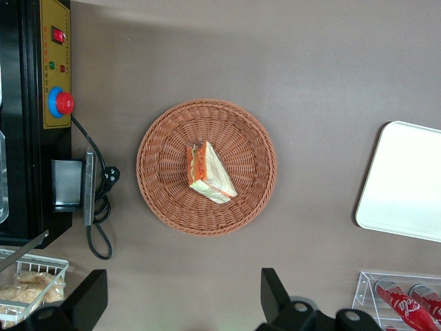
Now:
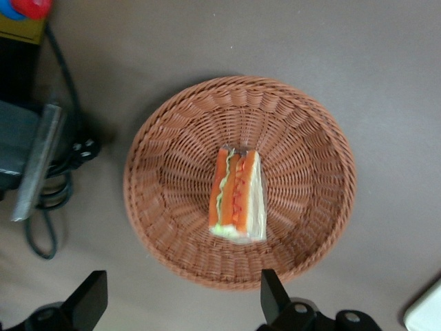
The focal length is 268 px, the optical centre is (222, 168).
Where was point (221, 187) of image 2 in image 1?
[191, 165]
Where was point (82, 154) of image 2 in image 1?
[110, 179]
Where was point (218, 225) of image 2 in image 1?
[193, 183]
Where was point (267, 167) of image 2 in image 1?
[218, 149]
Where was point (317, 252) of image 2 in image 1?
[267, 188]
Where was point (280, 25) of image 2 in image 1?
[195, 68]
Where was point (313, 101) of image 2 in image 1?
[224, 102]
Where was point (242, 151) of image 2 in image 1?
[200, 144]
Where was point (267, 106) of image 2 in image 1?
[204, 114]
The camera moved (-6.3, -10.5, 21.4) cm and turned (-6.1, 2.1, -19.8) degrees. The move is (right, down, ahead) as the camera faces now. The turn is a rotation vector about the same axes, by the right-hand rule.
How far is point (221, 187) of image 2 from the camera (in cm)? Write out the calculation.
Same point in image 1: (191, 165)
Lens distortion: small
Corrected for the turn = (191, 165) rotated by (6.1, -2.1, 19.8) degrees = (189, 125)
Disparity in y = 125 - 187 = -62 px
Pixels from centre = 125 - 168 = -43 px
Depth = (focal length * move down - pixels from centre * move ahead) / disparity = (268 * (-10.5) - (-43) * 21.4) / (-62) = (-2814 - (-920.2)) / (-62) = -1893.8 / (-62) = 30.5 cm
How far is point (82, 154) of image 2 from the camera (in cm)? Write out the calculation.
Same point in image 1: (110, 179)
Lens distortion: small
Corrected for the turn = (110, 179) rotated by (6.1, -2.1, 19.8) degrees = (105, 110)
Disparity in y = 110 - 154 = -44 px
Pixels from centre = 110 - 168 = -58 px
Depth = (focal length * move down - pixels from centre * move ahead) / disparity = (268 * (-10.5) - (-58) * 21.4) / (-44) = (-2814 - (-1241.2)) / (-44) = -1572.8 / (-44) = 35.7 cm
